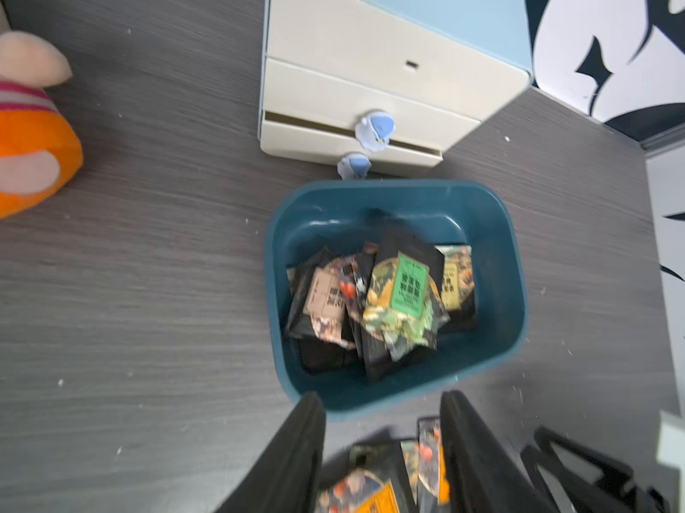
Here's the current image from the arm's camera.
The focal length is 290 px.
Camera view: the green-labelled sachet left or right of the gripper? Reply in plain English.
Measured against the claw, the green-labelled sachet lies right.
With 7 cm more along my pointing direction, would I still be short of the green-labelled sachet? Write 1 for yes and 0 for no.
1
